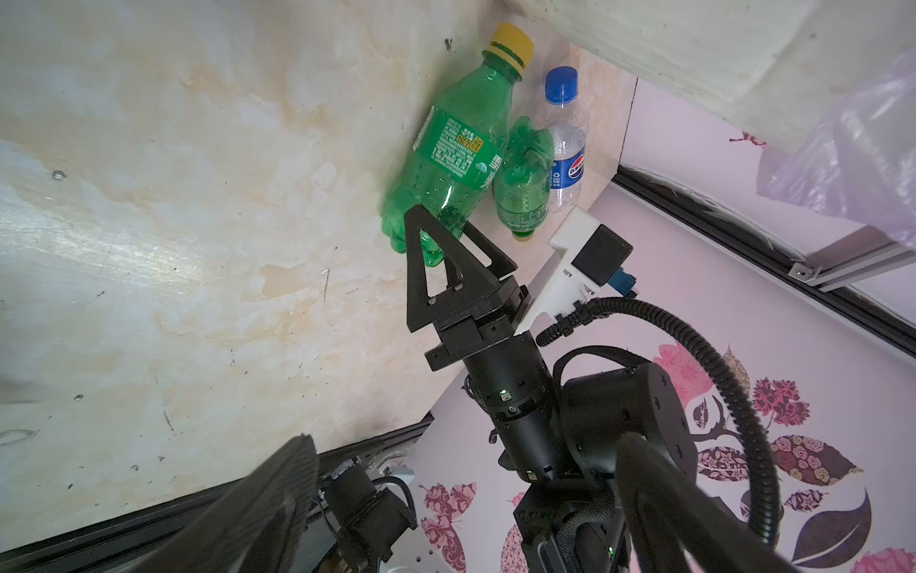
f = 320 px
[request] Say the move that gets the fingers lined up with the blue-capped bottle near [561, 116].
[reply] Right 10.5 centimetres, up 7.5 centimetres.
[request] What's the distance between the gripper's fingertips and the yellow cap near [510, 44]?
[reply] ~23.2 centimetres.
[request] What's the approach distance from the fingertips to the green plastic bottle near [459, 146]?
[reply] ~18.0 centimetres.
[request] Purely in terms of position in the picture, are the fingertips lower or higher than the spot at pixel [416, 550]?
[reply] Higher.
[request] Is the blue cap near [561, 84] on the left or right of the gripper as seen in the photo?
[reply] Right.
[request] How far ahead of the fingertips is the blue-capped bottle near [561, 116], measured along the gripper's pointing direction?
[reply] ~29.8 centimetres.
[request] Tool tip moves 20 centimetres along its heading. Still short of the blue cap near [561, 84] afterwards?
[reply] Yes.
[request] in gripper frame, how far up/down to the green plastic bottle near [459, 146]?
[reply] Up 6.1 centimetres.
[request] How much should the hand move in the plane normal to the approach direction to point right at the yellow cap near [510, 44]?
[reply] Right 3.5 centimetres, up 12.0 centimetres.
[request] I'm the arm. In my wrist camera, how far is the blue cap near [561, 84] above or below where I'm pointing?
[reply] Up 10.1 centimetres.
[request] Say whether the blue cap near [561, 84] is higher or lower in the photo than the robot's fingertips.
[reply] Higher.
